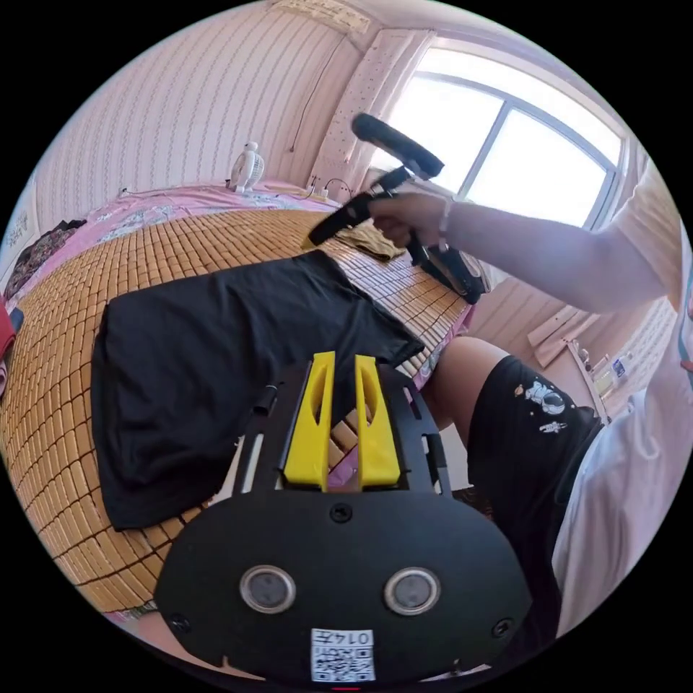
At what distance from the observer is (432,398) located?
1.385ft

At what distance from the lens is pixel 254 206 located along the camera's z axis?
680 mm

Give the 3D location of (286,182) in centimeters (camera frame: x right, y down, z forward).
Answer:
(-62.0, -167.8, 150.7)

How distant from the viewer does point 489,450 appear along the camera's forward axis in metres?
0.258

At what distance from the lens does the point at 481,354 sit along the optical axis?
0.349 metres

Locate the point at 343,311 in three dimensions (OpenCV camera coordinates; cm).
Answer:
(-1.2, -7.4, 35.4)

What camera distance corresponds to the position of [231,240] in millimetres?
433

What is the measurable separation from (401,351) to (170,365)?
339 millimetres

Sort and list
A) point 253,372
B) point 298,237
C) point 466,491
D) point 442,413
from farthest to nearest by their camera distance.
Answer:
point 298,237 → point 442,413 → point 466,491 → point 253,372

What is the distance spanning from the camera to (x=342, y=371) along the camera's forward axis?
268mm

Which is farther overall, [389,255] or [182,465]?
[389,255]

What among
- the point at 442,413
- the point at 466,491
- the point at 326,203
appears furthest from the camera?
the point at 326,203

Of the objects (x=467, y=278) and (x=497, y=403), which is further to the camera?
(x=467, y=278)

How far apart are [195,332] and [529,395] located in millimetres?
503

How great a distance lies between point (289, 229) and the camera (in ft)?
1.911

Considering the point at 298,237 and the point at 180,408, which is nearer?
the point at 180,408

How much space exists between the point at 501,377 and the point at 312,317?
338 mm

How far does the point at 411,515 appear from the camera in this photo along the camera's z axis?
0.144ft

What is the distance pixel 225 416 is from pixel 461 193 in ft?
6.479

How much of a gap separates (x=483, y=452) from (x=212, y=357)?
422mm

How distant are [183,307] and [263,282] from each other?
0.149 meters

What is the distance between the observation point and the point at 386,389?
94 mm

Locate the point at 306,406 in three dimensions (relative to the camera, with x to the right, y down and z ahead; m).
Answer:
(-0.019, 0.023, 0.085)
